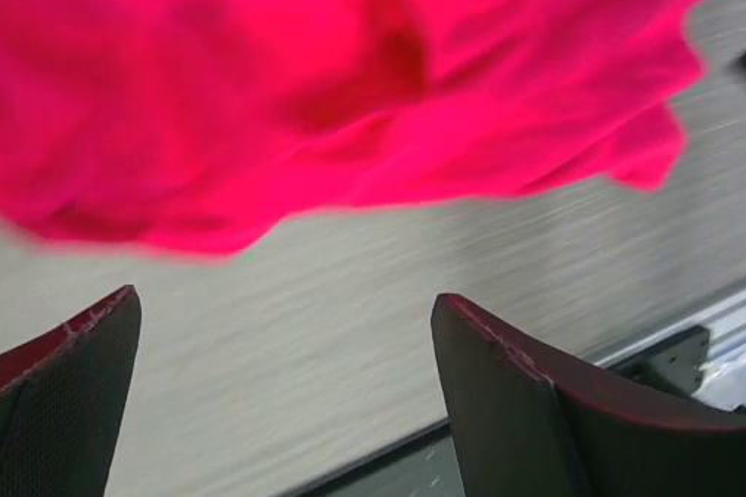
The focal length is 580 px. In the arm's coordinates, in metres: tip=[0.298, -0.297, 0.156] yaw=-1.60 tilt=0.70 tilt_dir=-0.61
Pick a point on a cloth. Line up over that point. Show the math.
Cloth: at (176, 62)
Going straight down, the gripper lands at: (178, 193)
Error right in the image ≈ 0.004 m
Error up in the image ≈ 0.055 m
Image right, in the arm's axes = (cos(yaw), sin(yaw)) = (cos(-1.60), sin(-1.60)) = (-0.029, -1.000)
Image up, in the arm's axes = (-sin(yaw), cos(yaw)) = (1.000, -0.029)
Move = error right × image right + error up × image up = 0.004 × (-0.029, -1.000) + 0.055 × (1.000, -0.029) = (0.055, -0.006) m
New position = tip + move = (0.298, -0.297) + (0.055, -0.006) = (0.353, -0.303) m
Length of the move = √(0.055² + (-0.006)²) = 0.055 m
Lined up already (within 0.02 m)? 0.055 ≥ 0.02, so no
